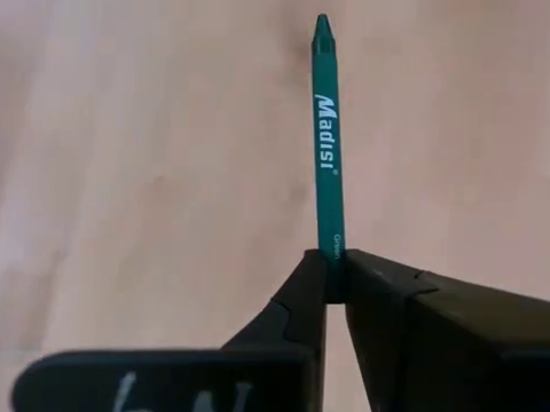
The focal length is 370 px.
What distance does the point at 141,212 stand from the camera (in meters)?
0.238

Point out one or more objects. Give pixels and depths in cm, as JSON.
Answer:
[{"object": "green crayon", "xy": [327, 126], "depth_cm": 9.9}]

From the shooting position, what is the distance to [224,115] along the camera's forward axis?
23.8 cm

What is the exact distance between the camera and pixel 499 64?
225 millimetres

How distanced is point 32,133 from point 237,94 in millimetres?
135

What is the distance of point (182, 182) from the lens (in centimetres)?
23.7

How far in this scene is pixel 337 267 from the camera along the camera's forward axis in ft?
0.324

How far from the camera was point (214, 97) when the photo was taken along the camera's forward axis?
240 mm

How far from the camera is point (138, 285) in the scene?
0.769 feet

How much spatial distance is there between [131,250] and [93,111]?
9.3cm

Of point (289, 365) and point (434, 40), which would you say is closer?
point (289, 365)

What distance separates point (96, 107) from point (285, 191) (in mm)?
134

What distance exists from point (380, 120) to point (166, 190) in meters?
0.141

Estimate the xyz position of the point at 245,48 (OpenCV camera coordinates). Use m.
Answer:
(-0.018, -0.101, 0.240)

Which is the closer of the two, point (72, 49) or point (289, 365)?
point (289, 365)

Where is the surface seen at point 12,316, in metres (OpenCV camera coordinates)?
(-0.162, 0.069, 0.240)

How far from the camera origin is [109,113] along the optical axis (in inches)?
9.65
